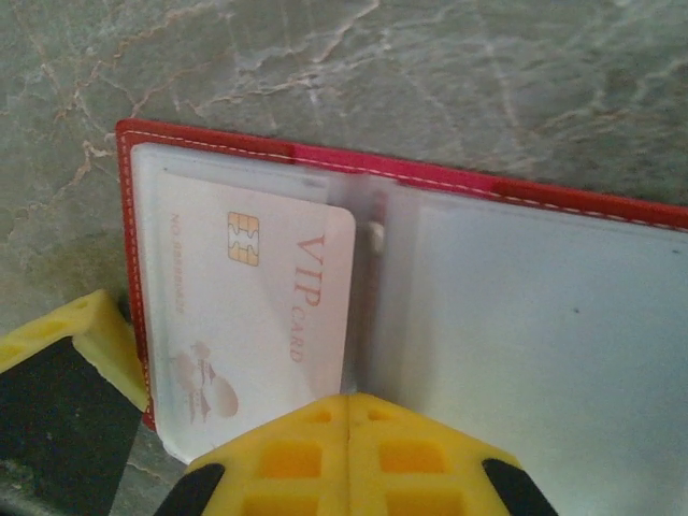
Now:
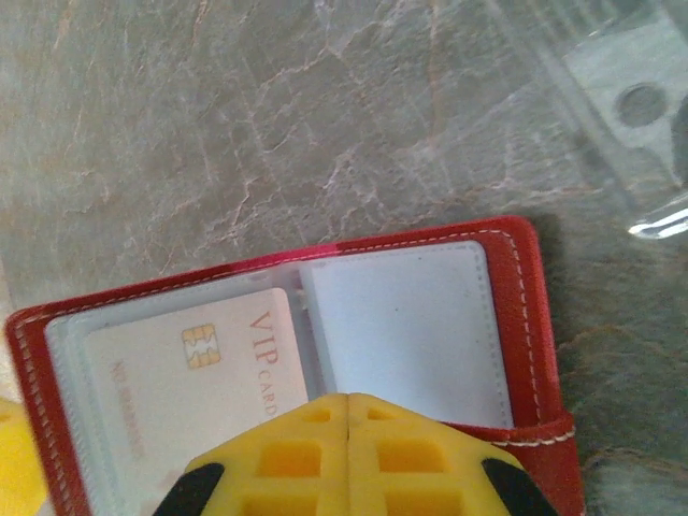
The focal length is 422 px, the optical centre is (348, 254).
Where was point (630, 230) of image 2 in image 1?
out of view
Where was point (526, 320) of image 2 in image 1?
out of view
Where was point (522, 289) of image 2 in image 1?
out of view
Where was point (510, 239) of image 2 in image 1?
out of view
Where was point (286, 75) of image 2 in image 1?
out of view
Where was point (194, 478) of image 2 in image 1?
on the gripper
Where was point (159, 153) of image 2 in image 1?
out of view
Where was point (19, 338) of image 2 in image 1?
moved
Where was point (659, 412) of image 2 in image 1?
out of view
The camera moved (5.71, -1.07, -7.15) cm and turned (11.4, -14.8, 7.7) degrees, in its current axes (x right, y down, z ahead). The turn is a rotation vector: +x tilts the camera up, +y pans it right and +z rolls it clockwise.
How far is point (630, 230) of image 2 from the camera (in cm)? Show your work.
Same point in image 1: out of view, so can't triangulate
Depth by eye: about 7.7 cm
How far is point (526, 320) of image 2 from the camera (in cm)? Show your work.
Same point in image 1: out of view, so can't triangulate
Depth by eye: about 8.3 cm
